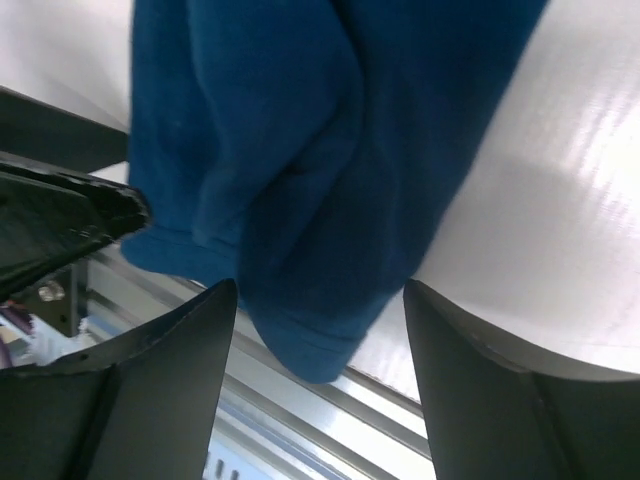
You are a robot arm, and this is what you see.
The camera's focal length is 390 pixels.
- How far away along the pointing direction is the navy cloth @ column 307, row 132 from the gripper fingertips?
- Around 3.0 cm forward.
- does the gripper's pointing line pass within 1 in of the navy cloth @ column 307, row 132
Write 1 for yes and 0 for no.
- 0
